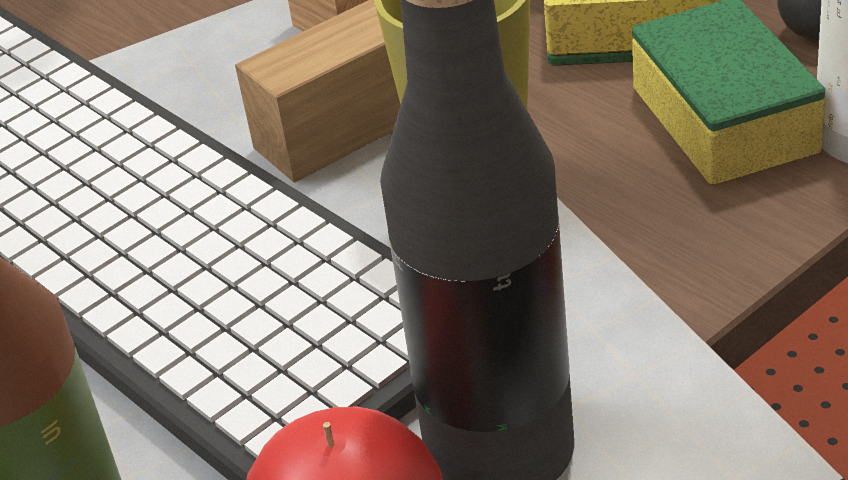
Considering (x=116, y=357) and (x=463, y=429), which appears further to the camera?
(x=116, y=357)

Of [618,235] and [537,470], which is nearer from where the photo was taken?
[537,470]

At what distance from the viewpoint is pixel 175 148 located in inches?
30.98

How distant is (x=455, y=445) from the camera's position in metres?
0.603

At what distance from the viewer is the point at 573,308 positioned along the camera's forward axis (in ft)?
2.281

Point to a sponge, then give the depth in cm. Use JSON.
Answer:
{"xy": [727, 90], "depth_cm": 73.9}

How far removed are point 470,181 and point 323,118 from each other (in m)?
0.261

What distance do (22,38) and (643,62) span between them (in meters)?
0.340

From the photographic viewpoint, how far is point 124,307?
702mm

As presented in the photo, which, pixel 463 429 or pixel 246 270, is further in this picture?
pixel 246 270

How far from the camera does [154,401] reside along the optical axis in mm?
661

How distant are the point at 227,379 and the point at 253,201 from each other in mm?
114

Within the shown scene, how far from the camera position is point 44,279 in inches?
28.43

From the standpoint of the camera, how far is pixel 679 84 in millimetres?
748

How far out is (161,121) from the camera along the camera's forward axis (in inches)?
31.71

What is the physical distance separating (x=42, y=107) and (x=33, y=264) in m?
0.125

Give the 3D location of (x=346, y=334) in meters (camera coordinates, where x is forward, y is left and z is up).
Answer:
(0.674, 0.032, -0.039)

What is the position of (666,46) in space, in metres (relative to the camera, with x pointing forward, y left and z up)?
(0.771, -0.116, 0.093)
